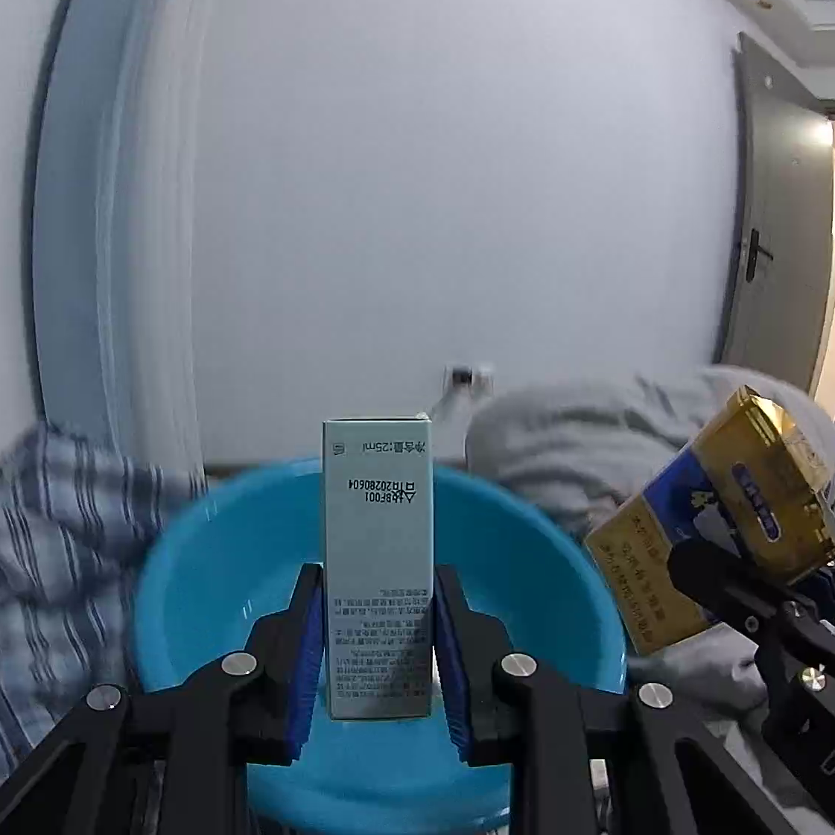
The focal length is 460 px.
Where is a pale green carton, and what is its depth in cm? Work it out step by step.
Pixel: (376, 566)
Opposite edges: (323, 569), (434, 568)
Apparent size = √((434 - 323)² + (569 - 568)²) = 111 px
Physical size ≈ 2.6 cm
Distance = focal length × physical size / apparent size = 460 × 2.6 / 111 = 10.8 cm
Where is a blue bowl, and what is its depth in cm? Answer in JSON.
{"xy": [550, 582], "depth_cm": 36.7}
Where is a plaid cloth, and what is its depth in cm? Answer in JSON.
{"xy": [29, 552], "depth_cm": 26.0}
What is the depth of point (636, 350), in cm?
149.7
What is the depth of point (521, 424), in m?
0.496
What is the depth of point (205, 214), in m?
1.071
